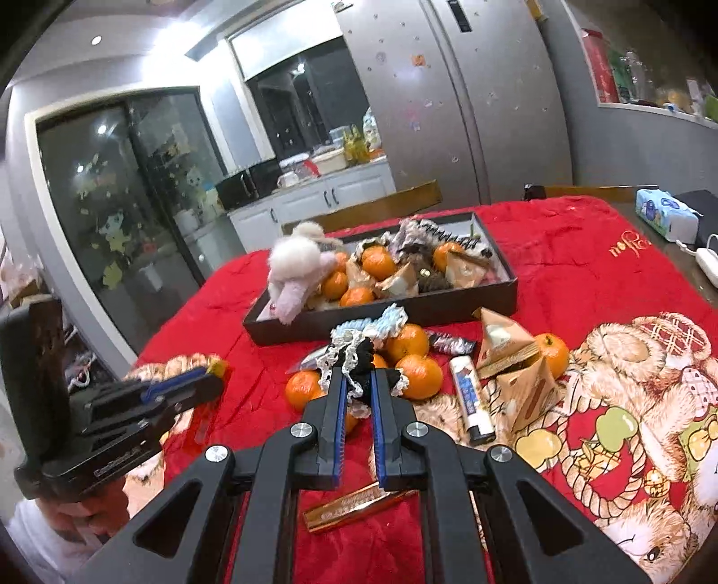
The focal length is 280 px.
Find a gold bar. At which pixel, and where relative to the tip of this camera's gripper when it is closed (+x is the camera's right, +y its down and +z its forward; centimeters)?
[355,508], offset (-0.3, 9.1, 1.0)

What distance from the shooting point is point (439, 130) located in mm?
985

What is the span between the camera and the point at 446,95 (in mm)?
873

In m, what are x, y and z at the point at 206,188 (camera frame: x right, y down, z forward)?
(-1.227, -0.947, 1.853)

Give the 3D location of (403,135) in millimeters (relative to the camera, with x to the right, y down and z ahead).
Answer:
(199, -741, 1036)

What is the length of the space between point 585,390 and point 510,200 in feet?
3.914

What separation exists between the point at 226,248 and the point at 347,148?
4.205 feet

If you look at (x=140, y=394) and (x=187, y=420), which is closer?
(x=140, y=394)

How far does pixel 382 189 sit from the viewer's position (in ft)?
5.248

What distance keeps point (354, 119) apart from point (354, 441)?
2081 mm

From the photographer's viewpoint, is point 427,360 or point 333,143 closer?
point 427,360

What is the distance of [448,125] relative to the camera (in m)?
0.958

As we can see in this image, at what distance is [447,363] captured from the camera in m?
0.227

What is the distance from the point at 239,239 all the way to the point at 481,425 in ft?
7.972

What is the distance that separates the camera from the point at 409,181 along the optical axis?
116.5 centimetres

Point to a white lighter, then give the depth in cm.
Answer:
(471, 400), 17.8 cm

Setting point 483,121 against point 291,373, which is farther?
point 483,121

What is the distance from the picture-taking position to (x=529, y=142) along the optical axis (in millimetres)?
884

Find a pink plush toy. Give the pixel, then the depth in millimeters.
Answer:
(299, 265), 278 millimeters

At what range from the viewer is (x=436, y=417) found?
0.621ft

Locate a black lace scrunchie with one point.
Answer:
(363, 359)
